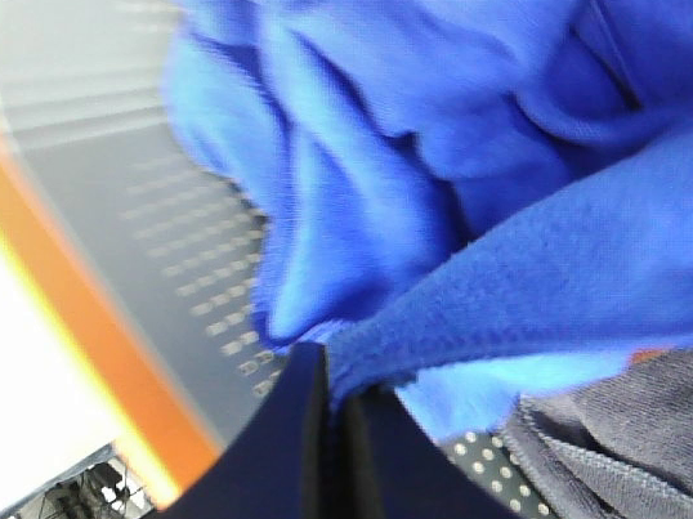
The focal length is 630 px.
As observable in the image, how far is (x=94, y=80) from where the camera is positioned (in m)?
0.27

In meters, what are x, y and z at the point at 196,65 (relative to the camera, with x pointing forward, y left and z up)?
(0.268, 0.064, 0.084)

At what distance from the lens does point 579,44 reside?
21.9 centimetres

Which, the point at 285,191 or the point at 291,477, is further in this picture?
the point at 285,191

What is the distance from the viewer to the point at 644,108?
21.9 centimetres

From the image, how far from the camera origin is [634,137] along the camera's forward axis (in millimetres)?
216

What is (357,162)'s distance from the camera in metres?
0.24

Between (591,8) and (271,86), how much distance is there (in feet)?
0.40

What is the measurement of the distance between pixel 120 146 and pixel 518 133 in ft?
0.57

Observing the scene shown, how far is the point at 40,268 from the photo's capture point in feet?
0.75

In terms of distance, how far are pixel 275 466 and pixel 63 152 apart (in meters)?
0.23

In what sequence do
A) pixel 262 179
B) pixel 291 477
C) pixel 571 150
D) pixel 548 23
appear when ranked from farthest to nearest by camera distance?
pixel 262 179
pixel 571 150
pixel 548 23
pixel 291 477

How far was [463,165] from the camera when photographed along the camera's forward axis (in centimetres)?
24.0

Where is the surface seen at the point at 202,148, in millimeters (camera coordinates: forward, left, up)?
(290, 66, 51)

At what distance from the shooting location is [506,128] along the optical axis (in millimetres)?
234

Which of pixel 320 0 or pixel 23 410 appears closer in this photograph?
pixel 320 0

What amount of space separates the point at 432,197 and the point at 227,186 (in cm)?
11.4

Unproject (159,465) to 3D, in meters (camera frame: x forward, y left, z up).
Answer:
(0.212, 0.061, -0.067)

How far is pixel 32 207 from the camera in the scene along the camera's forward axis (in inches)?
9.49

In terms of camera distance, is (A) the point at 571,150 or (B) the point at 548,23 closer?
(B) the point at 548,23

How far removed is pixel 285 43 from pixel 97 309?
121mm

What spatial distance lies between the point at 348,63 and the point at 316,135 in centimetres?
3.1

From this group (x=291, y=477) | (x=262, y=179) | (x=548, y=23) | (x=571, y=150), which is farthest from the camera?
(x=262, y=179)
